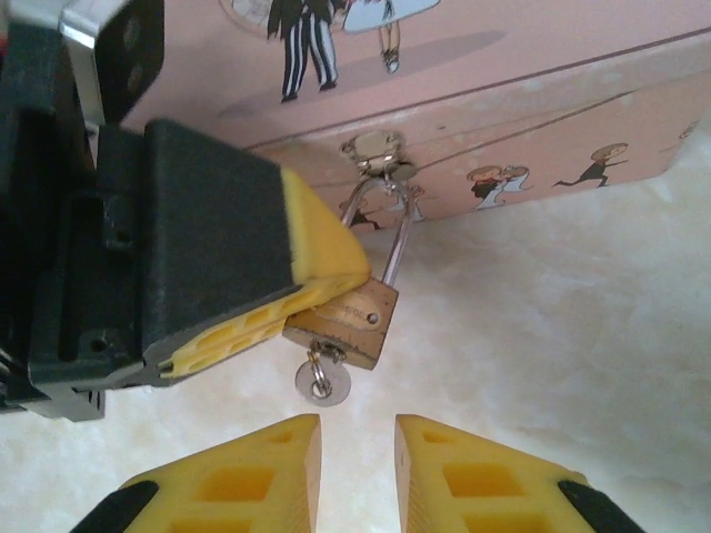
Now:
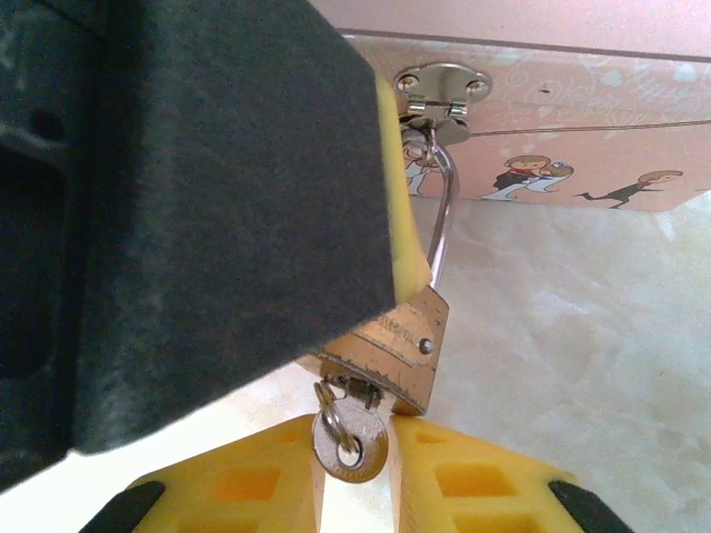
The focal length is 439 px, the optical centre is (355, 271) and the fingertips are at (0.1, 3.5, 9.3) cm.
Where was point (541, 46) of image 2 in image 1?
[418, 103]
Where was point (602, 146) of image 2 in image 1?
[530, 145]
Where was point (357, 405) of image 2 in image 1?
[327, 361]
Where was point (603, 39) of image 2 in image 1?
[459, 85]
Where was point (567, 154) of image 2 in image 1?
[509, 159]
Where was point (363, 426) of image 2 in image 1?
[335, 376]
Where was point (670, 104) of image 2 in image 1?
[543, 106]
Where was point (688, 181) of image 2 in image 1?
[642, 147]
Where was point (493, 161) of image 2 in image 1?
[457, 180]
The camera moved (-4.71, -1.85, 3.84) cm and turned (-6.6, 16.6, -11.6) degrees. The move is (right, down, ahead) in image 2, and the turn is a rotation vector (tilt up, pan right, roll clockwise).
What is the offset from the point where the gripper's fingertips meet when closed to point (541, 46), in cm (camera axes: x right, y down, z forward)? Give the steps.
In image 1: (418, 103)
Lens distortion: small
With the camera's turn undone = (418, 103) rotated by (6.6, -16.6, 11.6) degrees = (330, 48)
Parallax in x = 330 - 541 = -211 px
Pixels from centre = 330 - 355 = -25 px
Depth = (focal length × move right - pixels from centre × move ahead) / parallax = (439 × (-4.71) - (-25) × 3.84) / (-211) = (-2067.69 - (-96)) / (-211) = -1971.69 / (-211) = 9.3 cm
Right of the camera = (x - centre x) × depth / focal length = (541 - 355) × 9.3 / 439 = 3.9 cm
Down from the camera = (y - centre y) × depth / focal length = (46 - 271) × 9.3 / 439 = -4.8 cm
From the fingertips = (right, down, depth) - fingertips = (3.9, -4.8, 9.3) - (0.1, 3.5, 9.3) = (3.8, -8.3, 0.0) cm
Between the fingers? no
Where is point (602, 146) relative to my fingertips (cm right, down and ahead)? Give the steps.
In image 1: (530, 145)
Lens distortion: small
With the camera's turn undone = (530, 145) rotated by (6.6, -16.6, 11.6) degrees = (424, 125)
Parallax in x = 424 - 602 = -178 px
Pixels from centre = 424 - 355 = 69 px
Depth = (focal length × move right - pixels from centre × move ahead) / parallax = (439 × (-4.71) - 69 × 3.84) / (-178) = (-2067.69 - 264.96) / (-178) = -2332.65 / (-178) = 13.1 cm
Right of the camera = (x - centre x) × depth / focal length = (602 - 355) × 13.1 / 439 = 7.4 cm
Down from the camera = (y - centre y) × depth / focal length = (146 - 271) × 13.1 / 439 = -3.7 cm
From the fingertips = (right, down, depth) - fingertips = (7.4, -3.7, 13.1) - (0.1, 3.5, 9.3) = (7.3, -7.2, 3.8) cm
Between the fingers? no
